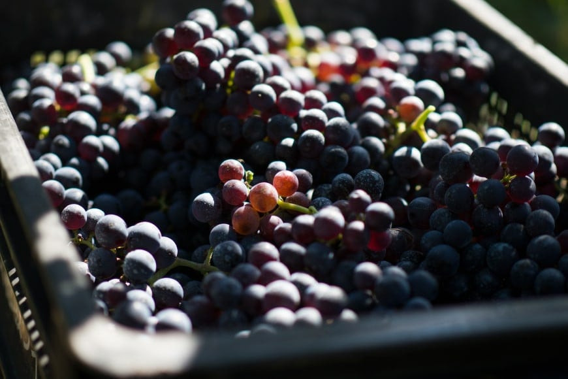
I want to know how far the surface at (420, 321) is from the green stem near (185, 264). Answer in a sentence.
The surface at (420, 321) and the green stem near (185, 264) are 147 mm apart.
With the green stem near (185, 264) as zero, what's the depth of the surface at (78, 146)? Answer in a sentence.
From the camera, the surface at (78, 146) is more distant than the green stem near (185, 264) by 72 mm.
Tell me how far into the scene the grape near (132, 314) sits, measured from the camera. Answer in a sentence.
The distance between the lens and the grape near (132, 314) is 369 mm.
